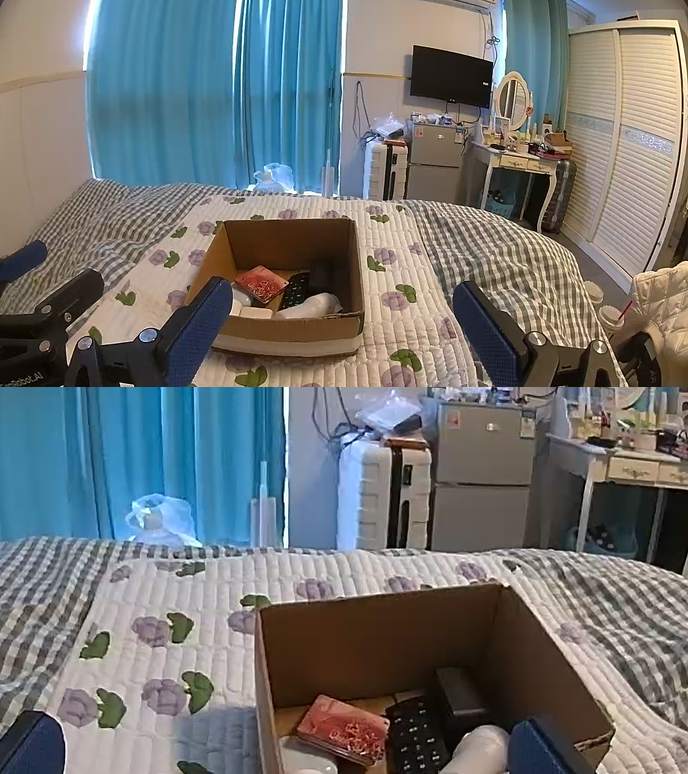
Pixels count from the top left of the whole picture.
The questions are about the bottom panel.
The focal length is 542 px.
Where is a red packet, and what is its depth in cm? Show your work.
Position in the image: (344, 729)
Opposite edges: (304, 712), (385, 748)
Size in the image = sqrt((385 - 304)^2 + (748 - 712)^2) = 89 px
True size ≈ 6.9 cm
Distance from the camera = focal length * true size / size in the image = 542 * 6.9 / 89 = 42.0 cm
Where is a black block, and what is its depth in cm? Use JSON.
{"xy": [461, 694], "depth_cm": 41.5}
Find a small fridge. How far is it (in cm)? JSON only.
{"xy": [483, 472], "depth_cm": 186.0}
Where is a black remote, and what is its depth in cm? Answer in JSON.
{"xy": [417, 742], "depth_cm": 40.3}
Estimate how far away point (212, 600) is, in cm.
58.9
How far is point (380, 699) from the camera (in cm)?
46.4
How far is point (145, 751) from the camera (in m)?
0.379
